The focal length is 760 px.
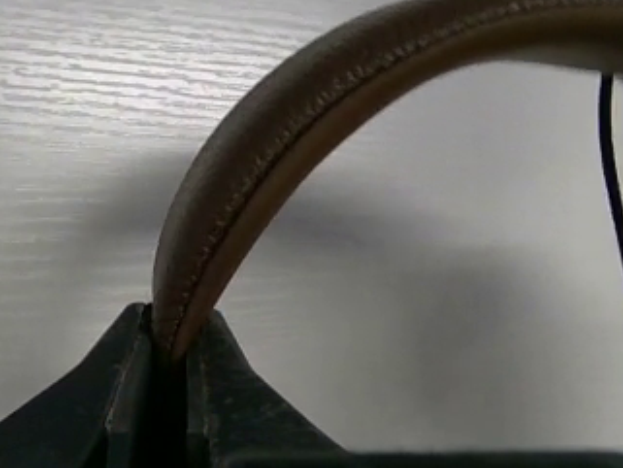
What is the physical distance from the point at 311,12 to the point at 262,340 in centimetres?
9.7

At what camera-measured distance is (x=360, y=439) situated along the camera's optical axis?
231 mm

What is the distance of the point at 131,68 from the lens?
7.87 inches

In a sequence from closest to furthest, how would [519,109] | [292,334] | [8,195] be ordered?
[8,195], [292,334], [519,109]

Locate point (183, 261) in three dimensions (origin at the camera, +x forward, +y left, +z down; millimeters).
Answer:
(119, 20, 4)

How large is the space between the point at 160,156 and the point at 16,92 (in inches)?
1.62

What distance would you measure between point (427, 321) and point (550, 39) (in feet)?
0.424

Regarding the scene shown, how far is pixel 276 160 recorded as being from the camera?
0.119 metres

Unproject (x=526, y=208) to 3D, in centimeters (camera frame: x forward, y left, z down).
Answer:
(26.5, -7.1, -0.8)

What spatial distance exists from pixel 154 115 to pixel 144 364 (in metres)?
0.109

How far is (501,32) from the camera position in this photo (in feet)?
0.409

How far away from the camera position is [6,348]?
0.596ft

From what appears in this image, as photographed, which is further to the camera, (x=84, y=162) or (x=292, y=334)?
(x=292, y=334)

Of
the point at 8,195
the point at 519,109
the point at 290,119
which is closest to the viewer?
the point at 290,119

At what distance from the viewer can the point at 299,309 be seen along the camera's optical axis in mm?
223

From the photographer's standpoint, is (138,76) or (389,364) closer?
(138,76)

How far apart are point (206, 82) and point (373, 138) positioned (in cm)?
5.6

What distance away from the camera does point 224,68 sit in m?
0.213

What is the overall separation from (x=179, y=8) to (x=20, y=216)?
0.072 meters

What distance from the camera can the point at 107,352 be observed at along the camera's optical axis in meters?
0.112

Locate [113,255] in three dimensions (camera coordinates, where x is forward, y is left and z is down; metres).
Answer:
(0.196, 0.052, 0.006)

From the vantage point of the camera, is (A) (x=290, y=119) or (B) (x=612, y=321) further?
(B) (x=612, y=321)

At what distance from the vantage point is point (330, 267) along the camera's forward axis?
0.228 meters
